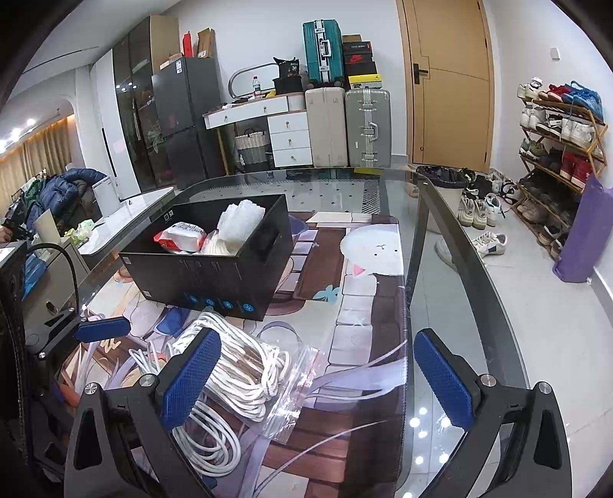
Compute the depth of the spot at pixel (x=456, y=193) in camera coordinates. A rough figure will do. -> about 0.93 metres
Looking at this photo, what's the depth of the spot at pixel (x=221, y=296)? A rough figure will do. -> about 0.20 metres
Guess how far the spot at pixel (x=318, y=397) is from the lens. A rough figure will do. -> about 0.15 metres
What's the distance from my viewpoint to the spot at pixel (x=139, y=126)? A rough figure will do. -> about 1.82 metres
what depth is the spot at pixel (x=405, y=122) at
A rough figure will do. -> about 1.86 metres
